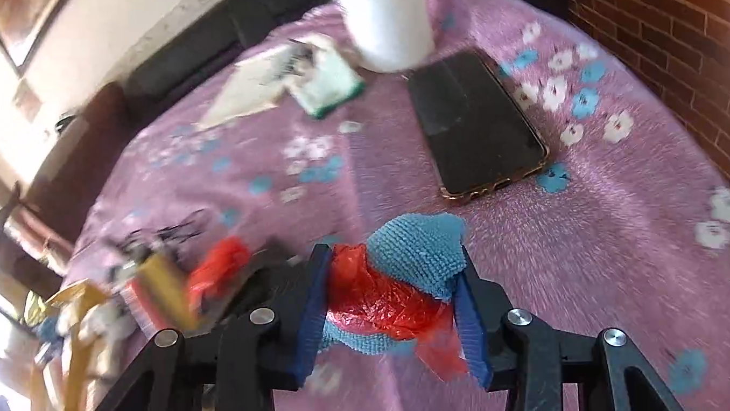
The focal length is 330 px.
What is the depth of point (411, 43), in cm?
30.7
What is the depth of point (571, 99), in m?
0.199
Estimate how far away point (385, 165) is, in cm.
25.0
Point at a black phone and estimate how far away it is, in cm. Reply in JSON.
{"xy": [483, 144], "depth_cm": 21.9}
